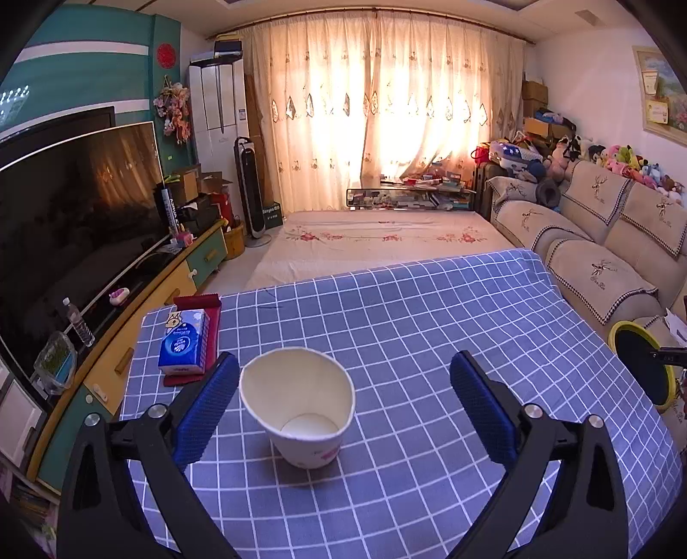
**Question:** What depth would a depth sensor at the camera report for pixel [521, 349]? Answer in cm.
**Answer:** 25.3 cm

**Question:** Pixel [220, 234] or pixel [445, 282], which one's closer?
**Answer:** pixel [445, 282]

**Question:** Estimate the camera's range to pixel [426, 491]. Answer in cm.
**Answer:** 14.8 cm

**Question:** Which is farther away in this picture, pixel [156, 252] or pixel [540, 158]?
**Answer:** pixel [540, 158]

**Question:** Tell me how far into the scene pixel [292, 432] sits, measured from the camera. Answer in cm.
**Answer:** 19.7 cm

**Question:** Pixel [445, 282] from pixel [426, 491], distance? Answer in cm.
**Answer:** 27.1 cm

